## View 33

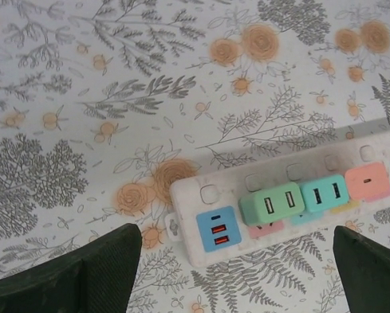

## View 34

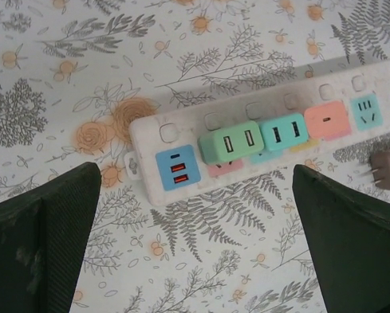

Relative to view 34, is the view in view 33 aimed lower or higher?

Higher.

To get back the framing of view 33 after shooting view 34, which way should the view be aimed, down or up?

Up.

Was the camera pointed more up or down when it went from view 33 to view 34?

Down.

